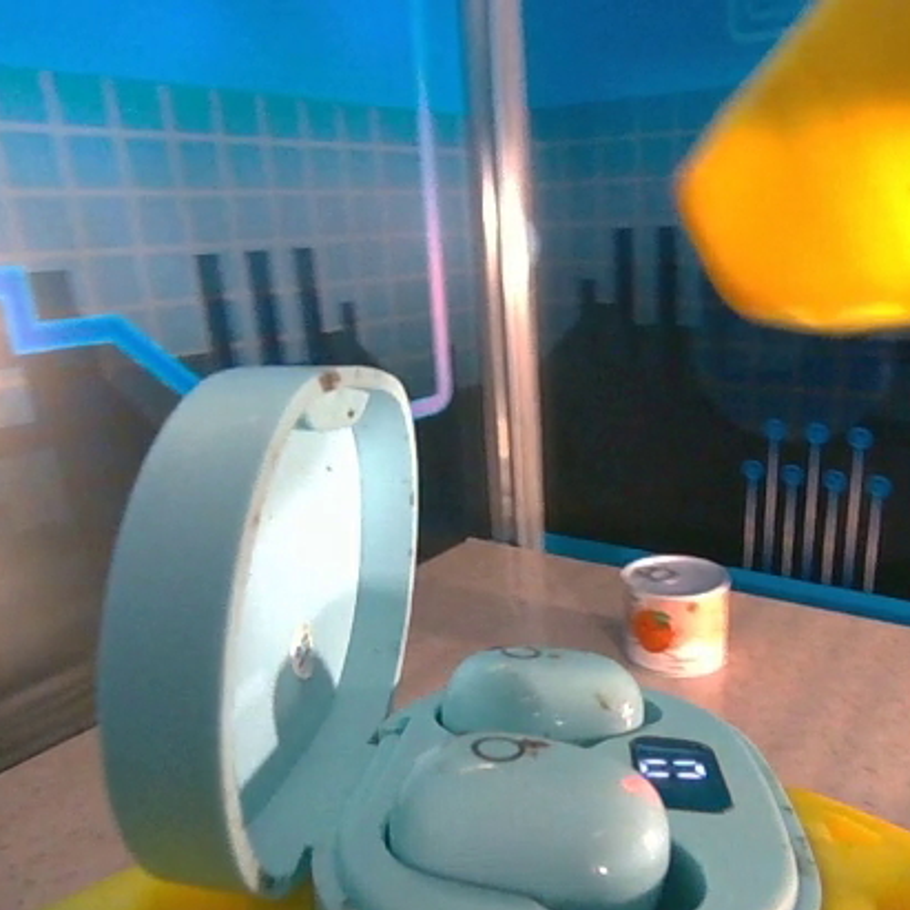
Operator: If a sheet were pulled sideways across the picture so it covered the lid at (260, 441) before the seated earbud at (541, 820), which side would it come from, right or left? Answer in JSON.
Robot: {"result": "left"}
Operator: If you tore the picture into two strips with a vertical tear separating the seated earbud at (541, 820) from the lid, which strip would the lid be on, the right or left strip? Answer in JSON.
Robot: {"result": "left"}
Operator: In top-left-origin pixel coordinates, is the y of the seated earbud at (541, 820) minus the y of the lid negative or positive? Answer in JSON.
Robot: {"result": "positive"}
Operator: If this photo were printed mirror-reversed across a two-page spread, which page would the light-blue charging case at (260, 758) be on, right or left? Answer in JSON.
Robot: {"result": "right"}
